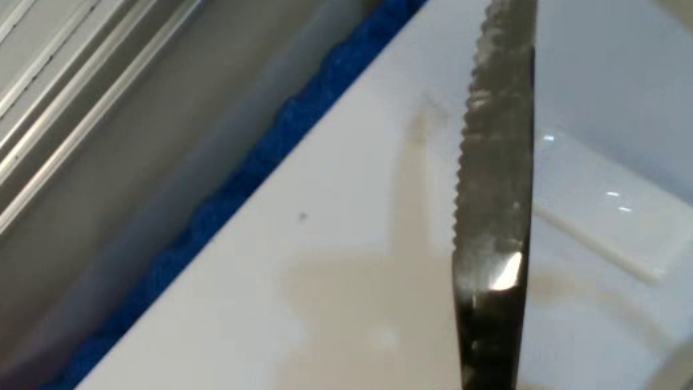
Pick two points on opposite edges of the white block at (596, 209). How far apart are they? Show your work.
True size ≈ 3.3 cm
Opposite edges: (578, 240), (623, 167)
Size in the image = sqrt((623 - 578)^2 + (240 - 167)^2) = 86 px
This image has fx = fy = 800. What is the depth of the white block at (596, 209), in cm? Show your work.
Depth = focal length * true size / size in the image = 800 * 3.3 / 86 = 30.7 cm
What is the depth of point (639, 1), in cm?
33.2
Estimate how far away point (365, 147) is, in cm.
36.4
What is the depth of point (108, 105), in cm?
47.2
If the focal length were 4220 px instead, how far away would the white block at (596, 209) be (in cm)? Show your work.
Depth = focal length * true size / size in the image = 4220 * 3.3 / 86 = 161.9 cm
